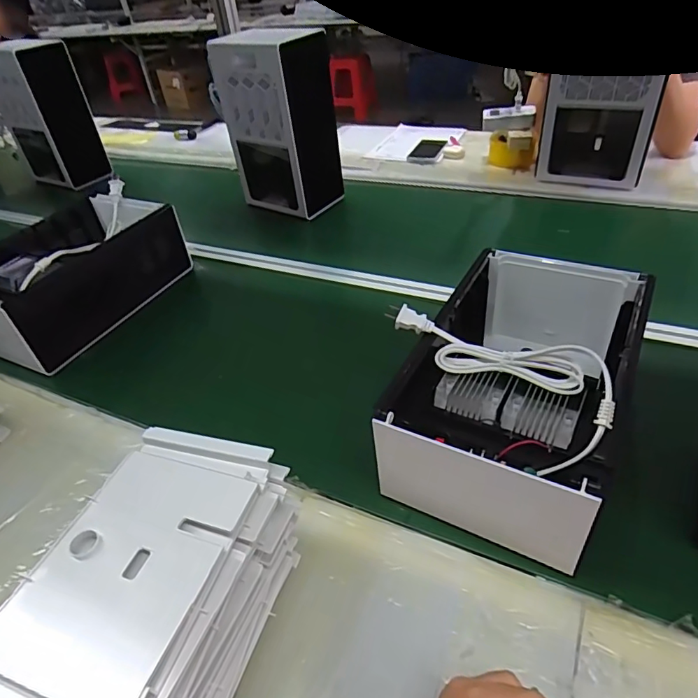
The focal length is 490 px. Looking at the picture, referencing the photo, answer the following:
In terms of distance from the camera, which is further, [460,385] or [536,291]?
[536,291]

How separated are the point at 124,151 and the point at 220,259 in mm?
820

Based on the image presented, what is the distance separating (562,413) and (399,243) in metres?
0.758

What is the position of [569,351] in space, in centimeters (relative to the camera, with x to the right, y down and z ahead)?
(22.4, 0.2, 50.0)

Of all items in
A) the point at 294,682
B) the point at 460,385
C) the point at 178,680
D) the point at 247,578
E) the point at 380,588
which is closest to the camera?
the point at 178,680

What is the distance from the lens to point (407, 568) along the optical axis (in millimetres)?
473

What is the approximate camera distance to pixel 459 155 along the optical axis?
1290 mm

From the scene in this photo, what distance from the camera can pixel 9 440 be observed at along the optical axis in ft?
2.135

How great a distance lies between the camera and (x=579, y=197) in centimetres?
102.6

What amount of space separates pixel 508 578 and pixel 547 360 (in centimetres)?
21.4

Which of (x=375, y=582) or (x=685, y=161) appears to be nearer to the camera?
(x=375, y=582)

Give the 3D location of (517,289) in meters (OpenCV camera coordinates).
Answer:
(0.242, -0.085, 0.707)

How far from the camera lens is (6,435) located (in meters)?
0.651

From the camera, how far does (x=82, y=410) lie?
2.235 ft

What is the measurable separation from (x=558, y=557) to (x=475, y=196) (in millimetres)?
823

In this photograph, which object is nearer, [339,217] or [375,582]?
[375,582]

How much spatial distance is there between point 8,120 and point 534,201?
1.358 m

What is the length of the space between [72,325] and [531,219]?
0.888 m

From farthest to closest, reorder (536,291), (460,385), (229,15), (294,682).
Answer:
1. (229,15)
2. (536,291)
3. (460,385)
4. (294,682)

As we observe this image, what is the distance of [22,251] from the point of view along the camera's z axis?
2.829 feet

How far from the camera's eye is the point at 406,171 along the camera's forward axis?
1.213 m

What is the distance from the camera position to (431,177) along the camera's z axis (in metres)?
1.170

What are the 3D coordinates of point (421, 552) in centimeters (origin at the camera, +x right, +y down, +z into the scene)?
(7.1, 20.0, 48.3)
